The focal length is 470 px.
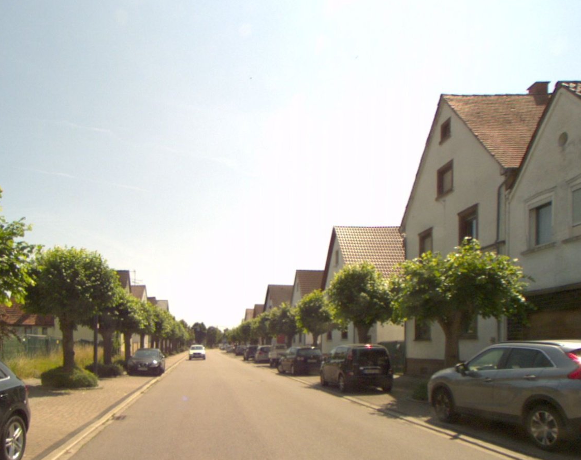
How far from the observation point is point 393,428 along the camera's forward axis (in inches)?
386

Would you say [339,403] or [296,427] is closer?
[296,427]

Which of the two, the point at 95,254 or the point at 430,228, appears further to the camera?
the point at 430,228

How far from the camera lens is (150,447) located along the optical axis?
702cm

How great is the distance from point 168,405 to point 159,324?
2338 centimetres

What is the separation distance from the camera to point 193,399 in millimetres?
13355

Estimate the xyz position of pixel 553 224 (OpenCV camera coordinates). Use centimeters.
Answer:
(766, 10, 1634)

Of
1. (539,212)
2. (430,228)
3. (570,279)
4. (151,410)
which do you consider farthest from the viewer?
(430,228)

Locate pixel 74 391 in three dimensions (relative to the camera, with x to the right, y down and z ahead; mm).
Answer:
(-7239, 5230, 14155)

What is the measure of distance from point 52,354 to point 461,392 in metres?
24.7

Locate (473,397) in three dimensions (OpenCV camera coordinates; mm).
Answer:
(3291, 3083, 8910)

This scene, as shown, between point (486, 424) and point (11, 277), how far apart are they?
909 cm

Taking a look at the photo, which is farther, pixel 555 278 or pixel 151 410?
pixel 555 278

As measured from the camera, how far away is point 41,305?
15.2 m

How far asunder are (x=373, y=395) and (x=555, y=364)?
876 centimetres

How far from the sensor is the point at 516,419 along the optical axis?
7.83 m

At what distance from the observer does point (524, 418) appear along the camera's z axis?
25.3ft

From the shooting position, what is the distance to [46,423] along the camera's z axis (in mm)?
8709

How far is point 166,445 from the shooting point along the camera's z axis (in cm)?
712

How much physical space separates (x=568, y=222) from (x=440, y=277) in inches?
166

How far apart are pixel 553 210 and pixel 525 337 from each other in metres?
3.89

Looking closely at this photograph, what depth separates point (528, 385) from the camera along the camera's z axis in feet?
25.1

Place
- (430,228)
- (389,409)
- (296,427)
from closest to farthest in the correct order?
(296,427), (389,409), (430,228)
